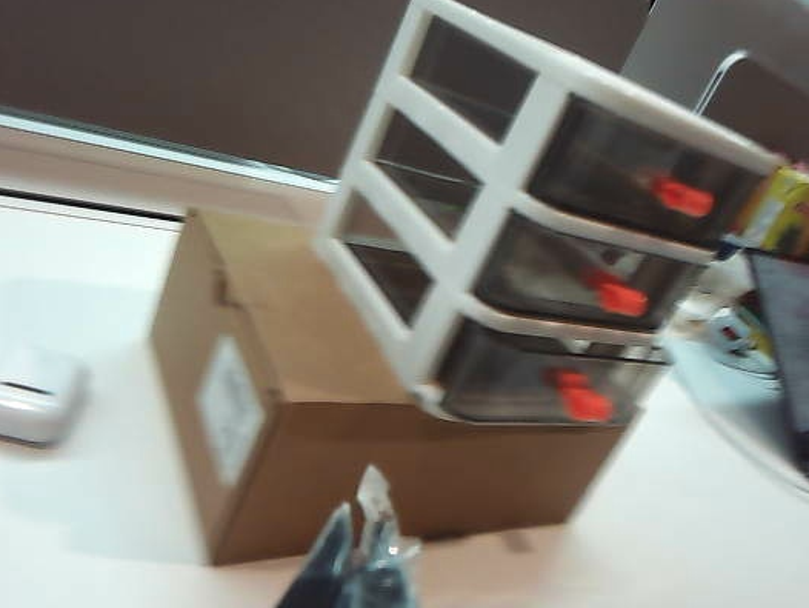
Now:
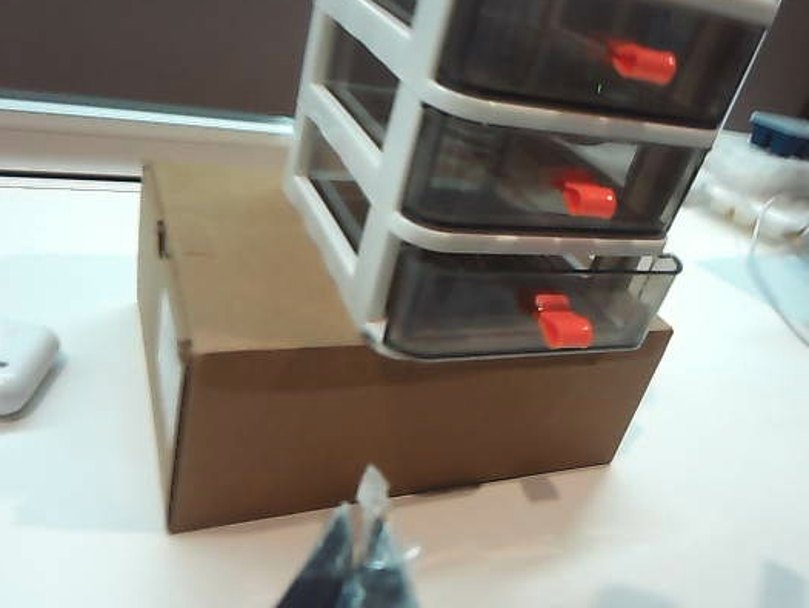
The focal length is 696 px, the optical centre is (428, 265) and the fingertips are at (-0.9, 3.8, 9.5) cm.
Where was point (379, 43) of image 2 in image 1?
[457, 145]
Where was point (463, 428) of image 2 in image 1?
[472, 484]
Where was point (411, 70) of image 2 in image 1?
[498, 178]
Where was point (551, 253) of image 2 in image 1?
[567, 338]
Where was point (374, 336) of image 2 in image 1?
[427, 397]
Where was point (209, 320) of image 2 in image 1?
[292, 372]
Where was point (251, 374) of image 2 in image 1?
[326, 424]
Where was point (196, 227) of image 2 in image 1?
[253, 279]
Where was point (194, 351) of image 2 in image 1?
[285, 400]
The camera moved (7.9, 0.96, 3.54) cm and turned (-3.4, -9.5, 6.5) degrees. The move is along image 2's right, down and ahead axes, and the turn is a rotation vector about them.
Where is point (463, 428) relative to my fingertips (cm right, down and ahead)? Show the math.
Match in image 1: (472, 484)
Lens distortion: small
With the camera's turn undone = (472, 484) rotated by (3.4, 9.5, -6.5) degrees = (611, 432)
Parallax in x = 611 - 463 = 148 px
Pixels from centre = 611 - 428 = 183 px
Depth = (focal length * move right - pixels from centre * move ahead) / parallax = (696 * 7.9 - 183 * 3.54) / 148 = (5498.4 - 647.82) / 148 = 4850.58 / 148 = 32.8 cm
Right of the camera = (x - centre x) * depth / focal length = (463 - 428) * 32.8 / 696 = 1.6 cm
Down from the camera = (y - centre y) * depth / focal length = (428 - 265) * 32.8 / 696 = 7.7 cm
Offset = (right, down, depth) - fingertips = (1.6, 7.7, 32.8) - (-0.9, 3.8, 9.5) = (2.5, 3.9, 23.3) cm
Would the fingertips close on that exact spot? no
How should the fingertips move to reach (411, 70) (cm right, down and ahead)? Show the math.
Match in image 1: (498, 178)
Lens distortion: small
With the camera's turn undone = (498, 178) rotated by (3.4, 9.5, -6.5) degrees = (605, 118)
Parallax in x = 605 - 411 = 194 px
Pixels from centre = 605 - 428 = 177 px
Depth = (focal length * move right - pixels from centre * move ahead) / parallax = (696 * 7.9 - 177 * 3.54) / 194 = (5498.4 - 626.58) / 194 = 4871.82 / 194 = 25.1 cm
Right of the camera = (x - centre x) * depth / focal length = (411 - 428) * 25.1 / 696 = -0.6 cm
Down from the camera = (y - centre y) * depth / focal length = (70 - 265) * 25.1 / 696 = -7.0 cm
Offset = (right, down, depth) - fingertips = (-0.6, -7.0, 25.1) - (-0.9, 3.8, 9.5) = (0.3, -10.8, 15.6) cm
Would the fingertips close on that exact spot? no
